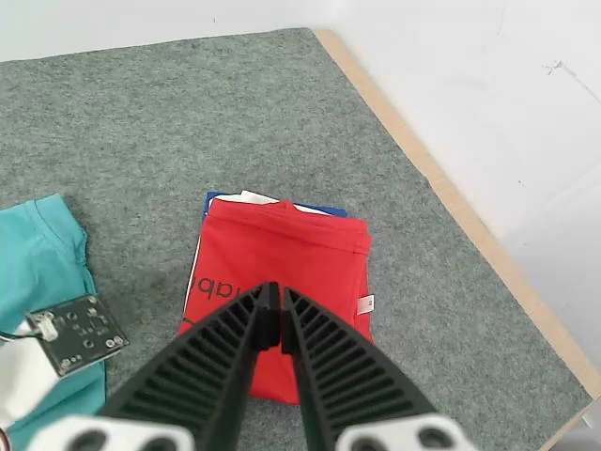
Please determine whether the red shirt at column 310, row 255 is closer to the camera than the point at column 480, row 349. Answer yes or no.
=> Yes.
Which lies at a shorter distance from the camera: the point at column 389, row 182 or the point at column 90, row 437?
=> The point at column 90, row 437.
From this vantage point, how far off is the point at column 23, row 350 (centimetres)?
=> 19.7 cm.
